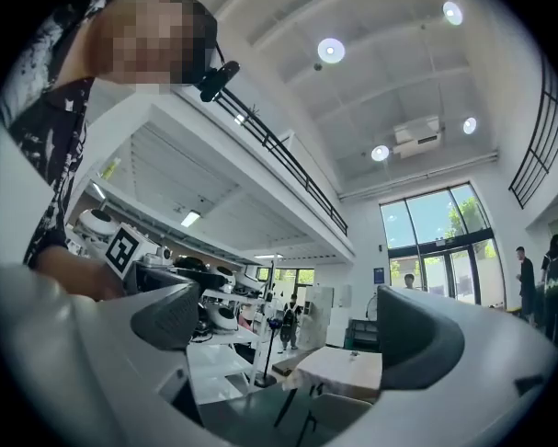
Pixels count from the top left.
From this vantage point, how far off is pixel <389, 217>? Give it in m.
4.108 m
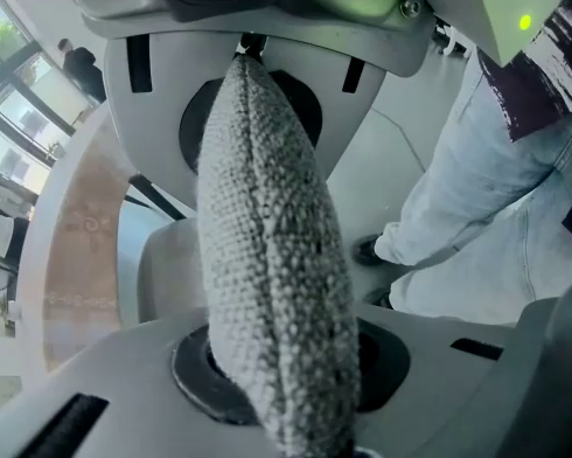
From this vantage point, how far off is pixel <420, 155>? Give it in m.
0.847 m
